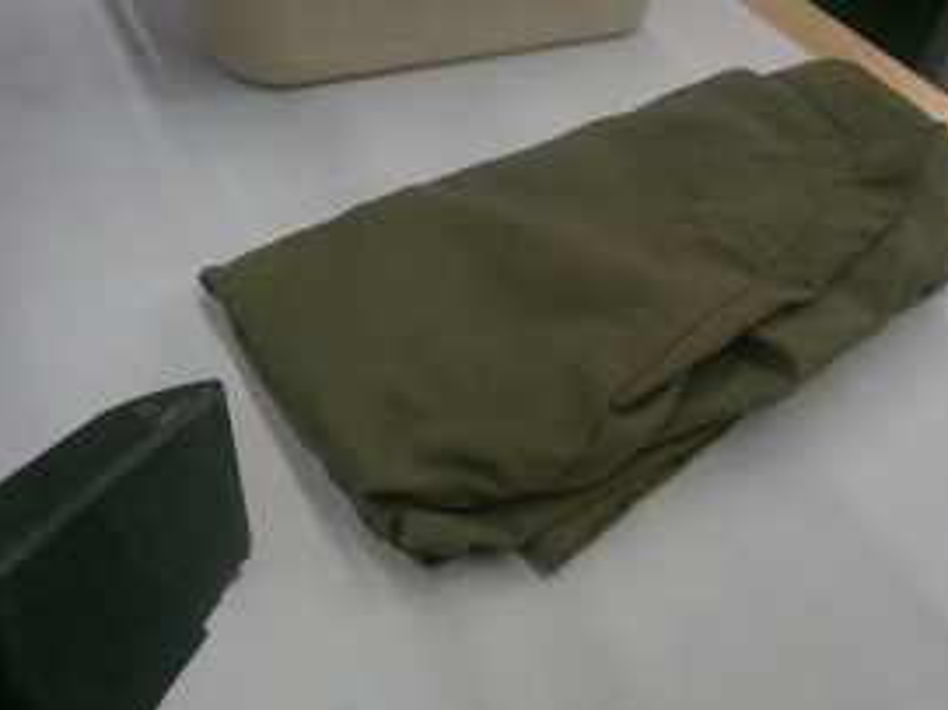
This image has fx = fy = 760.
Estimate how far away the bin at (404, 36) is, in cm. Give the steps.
Real size ≈ 19.0 cm
Edge pixels: (208, 43), (571, 43)
Apparent size = 571 − 208 = 363 px
Distance from the camera = focal length × real size ÷ apparent size = 760 × 19.0 ÷ 363 = 39.8 cm
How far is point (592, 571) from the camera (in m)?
0.23
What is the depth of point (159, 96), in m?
0.35
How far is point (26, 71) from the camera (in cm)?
34.3
